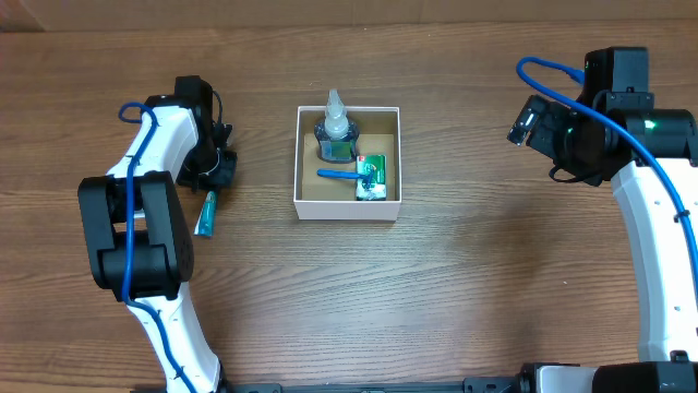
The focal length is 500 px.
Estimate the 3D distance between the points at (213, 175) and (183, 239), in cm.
31.3
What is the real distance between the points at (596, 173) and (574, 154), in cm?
8.1
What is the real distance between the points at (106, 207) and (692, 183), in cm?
56.1
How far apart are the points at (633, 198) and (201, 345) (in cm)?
53.4
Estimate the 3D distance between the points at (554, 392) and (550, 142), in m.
0.320
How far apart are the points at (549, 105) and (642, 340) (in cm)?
31.8
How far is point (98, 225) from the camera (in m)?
0.513
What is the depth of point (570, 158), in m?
0.615
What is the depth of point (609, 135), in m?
0.479
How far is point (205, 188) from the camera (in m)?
0.865
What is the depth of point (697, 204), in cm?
44.1
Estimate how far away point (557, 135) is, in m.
0.630
